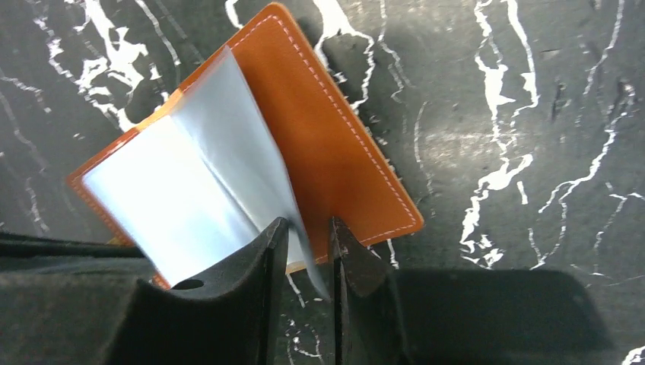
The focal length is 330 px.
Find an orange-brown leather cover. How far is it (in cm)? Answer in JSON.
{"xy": [345, 184], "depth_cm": 14.9}
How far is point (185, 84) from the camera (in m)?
0.147
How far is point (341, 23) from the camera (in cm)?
13.0
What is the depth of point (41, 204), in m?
0.193
